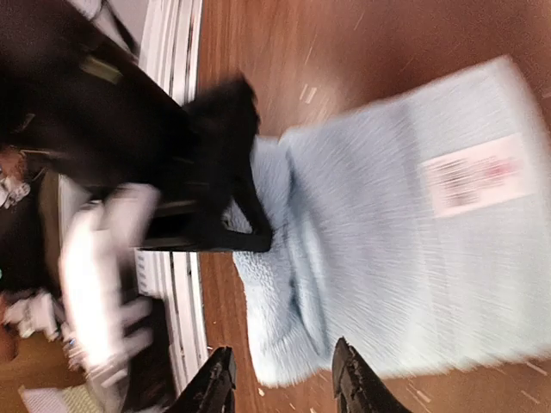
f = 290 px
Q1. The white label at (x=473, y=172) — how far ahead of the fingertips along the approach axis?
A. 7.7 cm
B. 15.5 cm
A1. A

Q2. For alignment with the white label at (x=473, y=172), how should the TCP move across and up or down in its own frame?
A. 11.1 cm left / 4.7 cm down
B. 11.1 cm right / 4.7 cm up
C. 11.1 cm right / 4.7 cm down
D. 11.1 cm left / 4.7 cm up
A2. B

